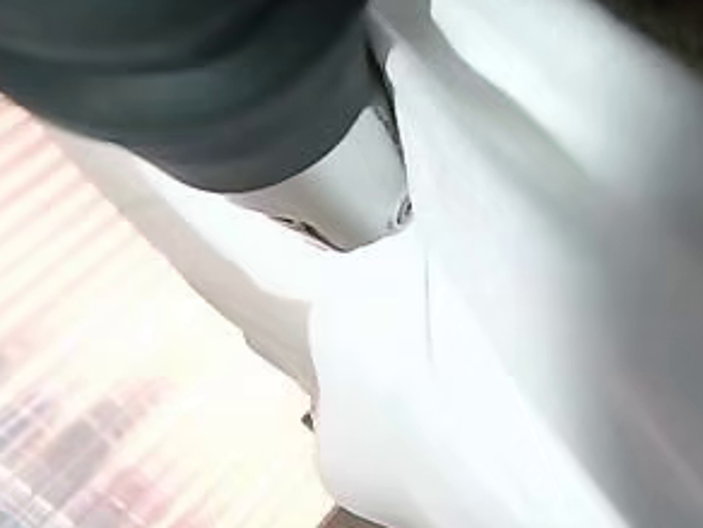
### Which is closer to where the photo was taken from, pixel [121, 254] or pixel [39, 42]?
The closer one is pixel [39, 42].

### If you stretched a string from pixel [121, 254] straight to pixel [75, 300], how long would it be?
Estimated: 85 millimetres.

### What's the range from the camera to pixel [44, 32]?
92 millimetres, roughly.

